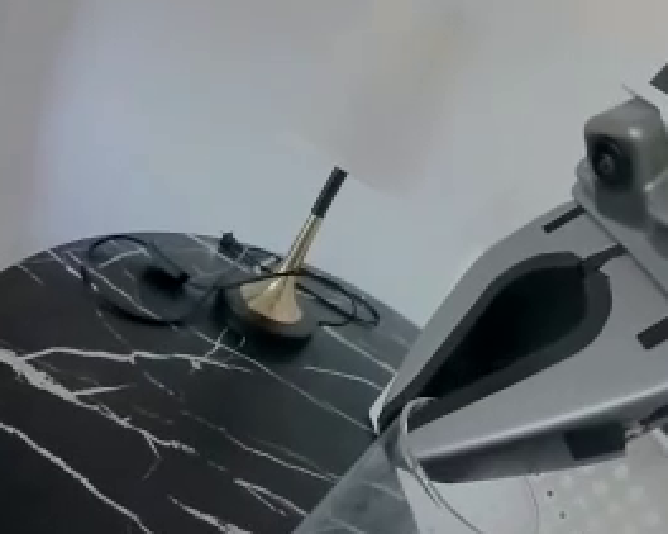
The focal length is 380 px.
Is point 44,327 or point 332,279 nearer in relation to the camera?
point 44,327

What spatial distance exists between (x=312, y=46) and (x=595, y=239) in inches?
26.82

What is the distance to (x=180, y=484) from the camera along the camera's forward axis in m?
0.226

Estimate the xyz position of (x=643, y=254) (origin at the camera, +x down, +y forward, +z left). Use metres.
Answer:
(-0.008, 0.093, -0.087)

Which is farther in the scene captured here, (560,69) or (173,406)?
(560,69)

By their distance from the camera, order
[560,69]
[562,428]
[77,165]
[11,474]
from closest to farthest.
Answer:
[562,428]
[11,474]
[560,69]
[77,165]

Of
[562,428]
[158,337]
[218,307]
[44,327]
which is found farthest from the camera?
[218,307]

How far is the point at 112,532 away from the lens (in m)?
0.173

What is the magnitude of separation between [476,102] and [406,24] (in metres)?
0.358

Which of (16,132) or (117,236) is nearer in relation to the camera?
(117,236)

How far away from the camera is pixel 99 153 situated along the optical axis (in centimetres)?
79.1

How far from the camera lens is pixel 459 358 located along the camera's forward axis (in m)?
0.134

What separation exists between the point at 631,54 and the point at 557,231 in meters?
0.710

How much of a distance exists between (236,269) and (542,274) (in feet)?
1.558

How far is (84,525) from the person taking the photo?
0.168m

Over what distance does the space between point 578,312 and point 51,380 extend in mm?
333

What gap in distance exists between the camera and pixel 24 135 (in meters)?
0.816

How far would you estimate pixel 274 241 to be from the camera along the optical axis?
765 millimetres

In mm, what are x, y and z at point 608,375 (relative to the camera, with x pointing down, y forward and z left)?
(24, 81, -69)

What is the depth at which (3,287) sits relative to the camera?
29.6 cm

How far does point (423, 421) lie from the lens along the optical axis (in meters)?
0.113

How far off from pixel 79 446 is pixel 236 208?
1.971ft

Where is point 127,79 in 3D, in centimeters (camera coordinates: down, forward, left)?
(-40.6, 73.5, 41.9)
